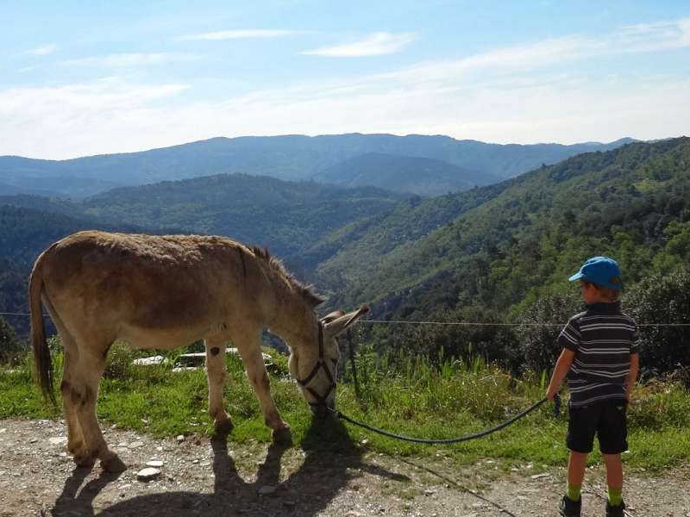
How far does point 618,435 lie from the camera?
13.6ft

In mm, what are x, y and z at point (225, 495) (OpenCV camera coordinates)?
(-1072, 2133, 5188)

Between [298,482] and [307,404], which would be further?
[307,404]

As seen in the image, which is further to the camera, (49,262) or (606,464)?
(49,262)

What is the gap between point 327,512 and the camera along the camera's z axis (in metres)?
4.88

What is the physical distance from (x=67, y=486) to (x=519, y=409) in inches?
202

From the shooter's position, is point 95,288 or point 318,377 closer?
point 95,288

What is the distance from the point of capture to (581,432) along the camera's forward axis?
4.16 metres

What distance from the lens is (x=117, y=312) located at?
17.8 feet

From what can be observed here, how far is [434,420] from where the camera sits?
7042 millimetres

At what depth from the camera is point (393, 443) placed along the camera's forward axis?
6.18m

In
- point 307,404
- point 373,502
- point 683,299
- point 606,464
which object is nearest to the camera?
point 606,464

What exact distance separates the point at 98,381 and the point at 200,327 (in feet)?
3.54

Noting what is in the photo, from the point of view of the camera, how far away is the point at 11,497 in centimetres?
512

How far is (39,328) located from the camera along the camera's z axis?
5.74 metres

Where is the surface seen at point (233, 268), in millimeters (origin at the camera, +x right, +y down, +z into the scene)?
(-1223, 109, 6330)

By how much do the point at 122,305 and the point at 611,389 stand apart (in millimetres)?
4243

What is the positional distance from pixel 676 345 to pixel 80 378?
75.9 ft

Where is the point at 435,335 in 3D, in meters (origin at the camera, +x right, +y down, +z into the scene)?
(5.70, 4.89, 36.54)

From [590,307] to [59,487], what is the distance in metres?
4.88

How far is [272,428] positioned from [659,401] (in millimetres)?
4456

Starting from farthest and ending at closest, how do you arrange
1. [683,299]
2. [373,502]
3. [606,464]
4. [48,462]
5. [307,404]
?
[683,299]
[307,404]
[48,462]
[373,502]
[606,464]

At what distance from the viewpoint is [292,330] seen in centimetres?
688
